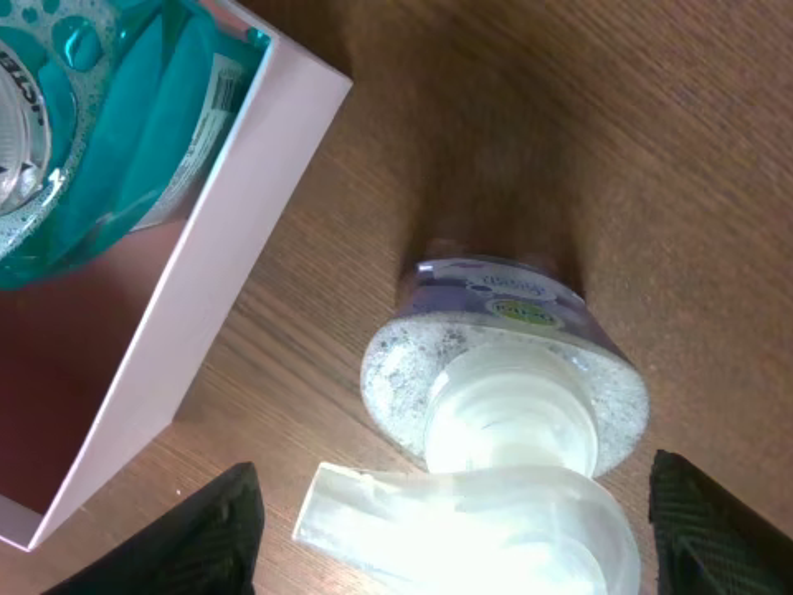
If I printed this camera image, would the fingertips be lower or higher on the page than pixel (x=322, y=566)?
higher

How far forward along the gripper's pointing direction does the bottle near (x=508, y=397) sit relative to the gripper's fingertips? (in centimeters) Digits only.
3.4

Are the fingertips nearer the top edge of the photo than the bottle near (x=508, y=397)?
no

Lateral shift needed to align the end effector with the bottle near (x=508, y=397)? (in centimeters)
right by 1.7

